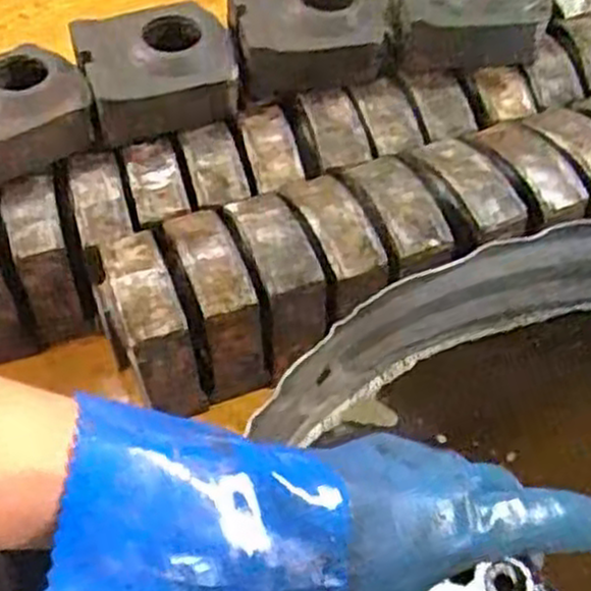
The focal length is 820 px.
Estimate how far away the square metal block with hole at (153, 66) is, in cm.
102.5
